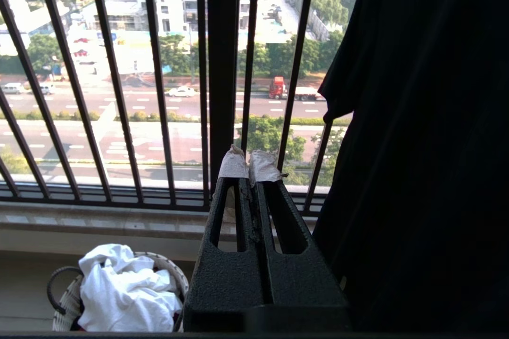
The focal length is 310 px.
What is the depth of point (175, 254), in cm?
130.8
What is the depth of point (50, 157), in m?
1.163
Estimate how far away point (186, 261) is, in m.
1.336
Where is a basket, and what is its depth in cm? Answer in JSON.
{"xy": [68, 312], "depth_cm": 91.7}
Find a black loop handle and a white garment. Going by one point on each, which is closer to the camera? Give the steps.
Black loop handle: pixel (72, 269), depth ≈ 94.4 cm
White garment: pixel (131, 300), depth ≈ 83.1 cm
Comparison: 83.1 < 94.4
Closer to the camera: white garment
